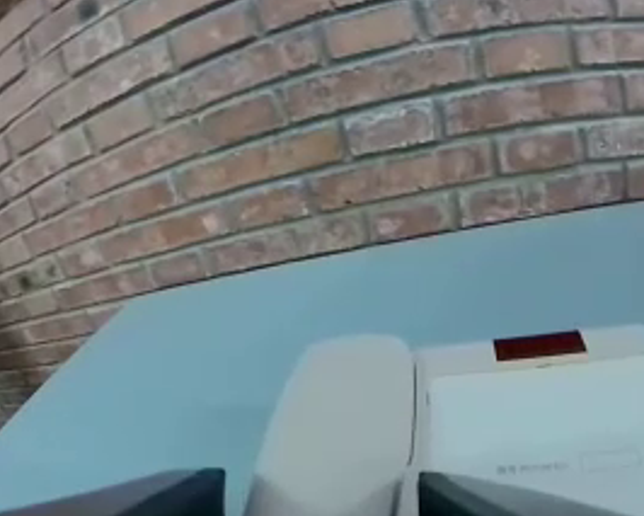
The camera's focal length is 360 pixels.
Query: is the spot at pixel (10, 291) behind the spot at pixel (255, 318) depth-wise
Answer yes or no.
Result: yes
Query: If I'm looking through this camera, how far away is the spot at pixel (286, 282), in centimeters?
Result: 47.5 cm
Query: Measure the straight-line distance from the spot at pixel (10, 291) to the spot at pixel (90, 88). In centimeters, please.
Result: 49.1 cm
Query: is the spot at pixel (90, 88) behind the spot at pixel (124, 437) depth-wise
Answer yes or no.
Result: yes
